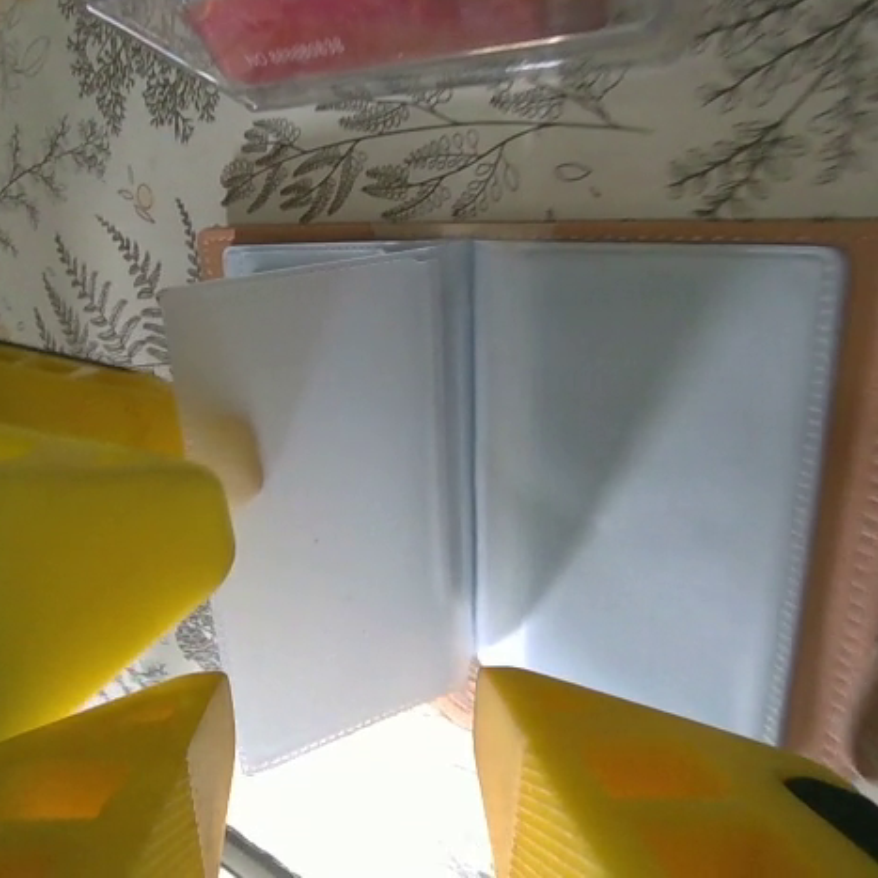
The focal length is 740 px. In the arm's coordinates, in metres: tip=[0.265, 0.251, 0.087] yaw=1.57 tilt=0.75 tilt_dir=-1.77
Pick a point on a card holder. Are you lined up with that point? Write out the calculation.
Card holder: at (642, 467)
Where the gripper would land if it went straight down: (585, 532)
Gap right in the image: about 0.010 m
Gap up in the image: about 0.015 m
Image right, in the arm's axes = (cos(yaw), sin(yaw)) = (cos(1.57), sin(1.57)) = (0.001, 1.000)
Image up, in the arm's axes = (-sin(yaw), cos(yaw)) = (-1.000, 0.001)
Move = gap right * image right + gap up * image up = 0.010 * (0.001, 1.000) + 0.015 * (-1.000, 0.001) = (-0.015, 0.010) m
Target = tip + move = (0.265, 0.251) + (-0.015, 0.010) = (0.250, 0.261) m
Length of the move = sqrt((-0.015)^2 + 0.010^2) = 0.018 m
Lined up (within 0.02 m)? 0.018 < 0.02, so yes
